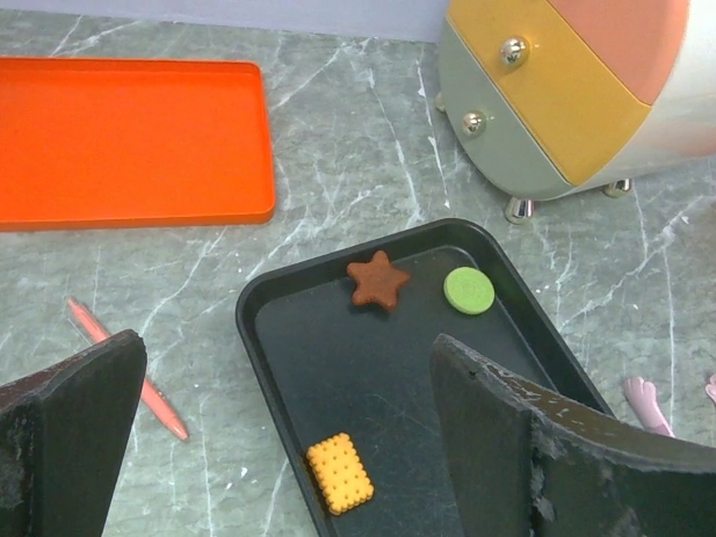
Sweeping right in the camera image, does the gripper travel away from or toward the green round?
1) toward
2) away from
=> 1)
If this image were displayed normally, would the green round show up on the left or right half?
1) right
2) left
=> 1)
